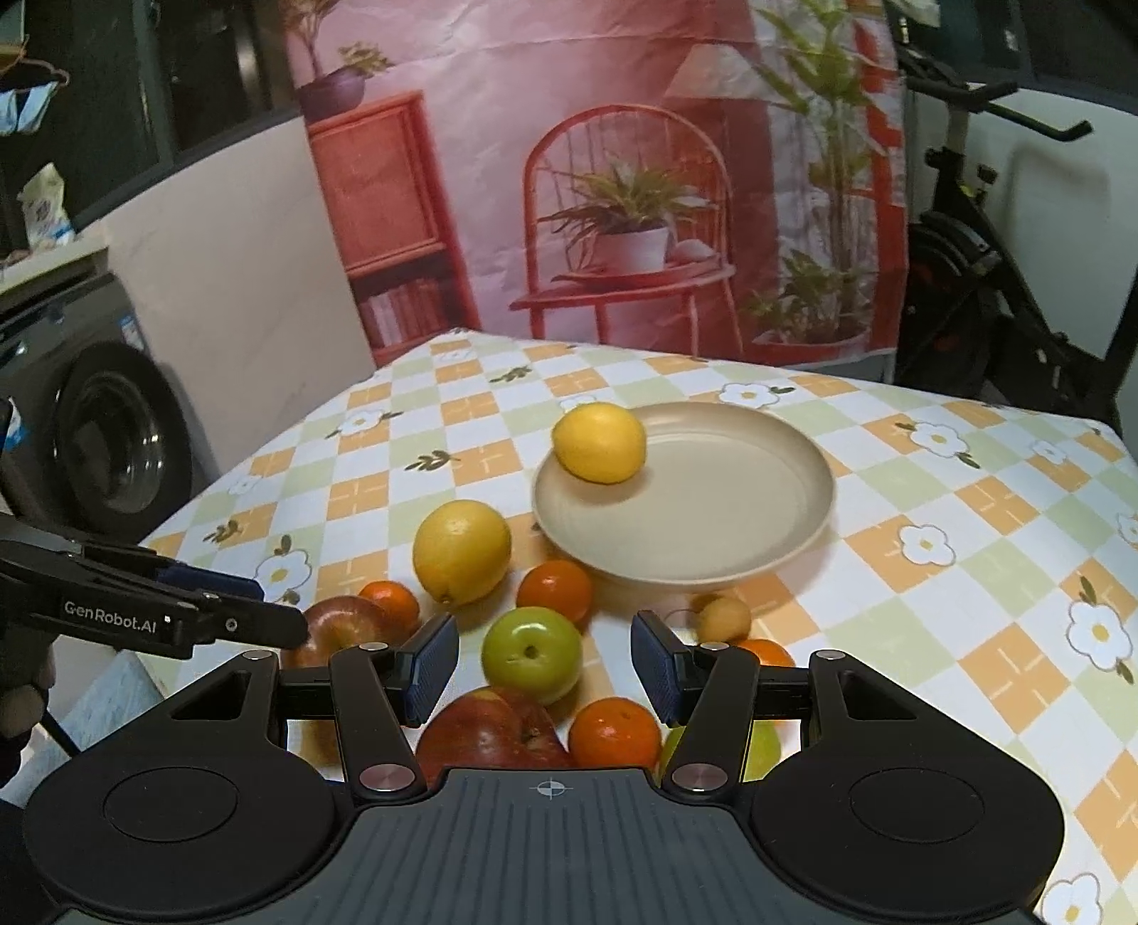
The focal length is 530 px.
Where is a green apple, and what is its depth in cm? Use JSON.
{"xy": [531, 650], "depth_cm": 22.6}
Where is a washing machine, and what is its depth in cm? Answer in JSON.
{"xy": [97, 454], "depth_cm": 96.0}
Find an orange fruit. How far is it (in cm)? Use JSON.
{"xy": [614, 730], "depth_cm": 19.3}
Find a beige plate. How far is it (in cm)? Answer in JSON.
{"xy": [732, 489], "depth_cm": 34.3}
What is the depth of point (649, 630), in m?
0.122
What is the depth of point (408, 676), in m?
0.098
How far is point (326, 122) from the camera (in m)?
0.681
